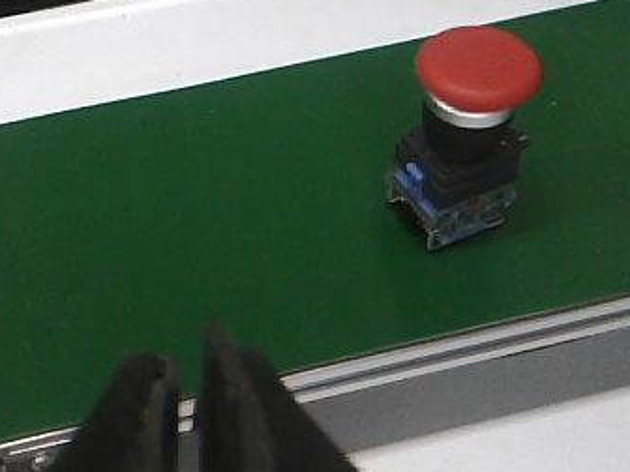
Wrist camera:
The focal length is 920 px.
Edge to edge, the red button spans 0.036 m.
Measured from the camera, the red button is 0.287 m away.
